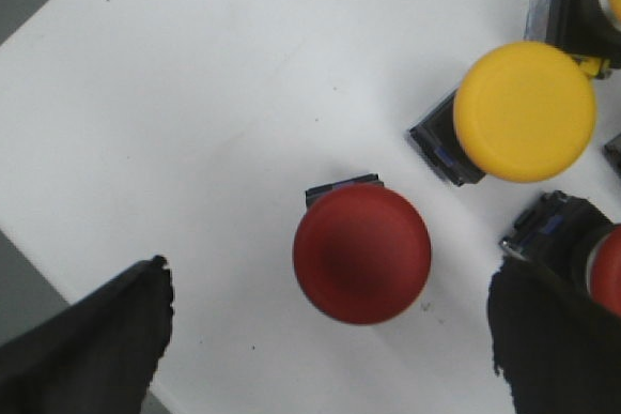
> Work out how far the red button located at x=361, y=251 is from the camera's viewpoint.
5.6 in, roughly.
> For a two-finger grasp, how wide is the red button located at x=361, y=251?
Approximately 1.5 in.
